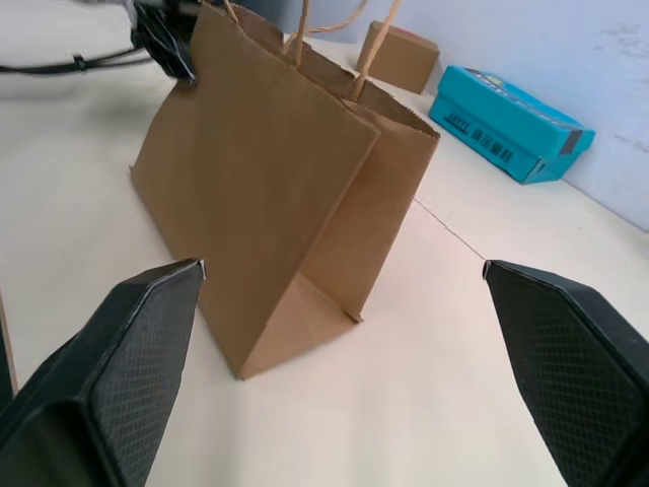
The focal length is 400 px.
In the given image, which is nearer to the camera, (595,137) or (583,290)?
(583,290)

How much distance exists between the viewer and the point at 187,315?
8.9cm

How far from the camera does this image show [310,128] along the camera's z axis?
0.618 feet

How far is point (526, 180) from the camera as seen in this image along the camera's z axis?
0.624 m

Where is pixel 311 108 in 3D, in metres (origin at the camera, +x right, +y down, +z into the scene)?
(-0.004, -0.063, 0.188)

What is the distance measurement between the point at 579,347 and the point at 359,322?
0.717 ft

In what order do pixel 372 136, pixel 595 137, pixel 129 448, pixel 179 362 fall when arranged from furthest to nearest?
pixel 595 137 > pixel 372 136 > pixel 179 362 > pixel 129 448

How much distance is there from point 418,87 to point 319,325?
701mm

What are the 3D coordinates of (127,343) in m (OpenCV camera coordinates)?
(-0.030, 0.016, 0.062)

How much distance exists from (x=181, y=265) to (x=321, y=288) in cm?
19.6

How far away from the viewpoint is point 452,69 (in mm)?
674

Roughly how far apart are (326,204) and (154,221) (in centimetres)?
17.6

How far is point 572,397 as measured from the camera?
67mm

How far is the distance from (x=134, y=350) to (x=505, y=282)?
7.8 centimetres

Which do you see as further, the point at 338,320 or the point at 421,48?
the point at 421,48

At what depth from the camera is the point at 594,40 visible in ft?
2.169

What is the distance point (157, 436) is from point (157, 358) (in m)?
0.014

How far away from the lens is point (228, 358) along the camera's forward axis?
8.84 inches

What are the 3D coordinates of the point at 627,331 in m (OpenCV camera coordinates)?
(0.049, 0.014, 0.063)

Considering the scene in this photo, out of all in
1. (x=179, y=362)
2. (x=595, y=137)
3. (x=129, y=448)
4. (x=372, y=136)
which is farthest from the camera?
(x=595, y=137)

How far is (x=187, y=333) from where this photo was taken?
0.090 m

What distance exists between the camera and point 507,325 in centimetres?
9.0
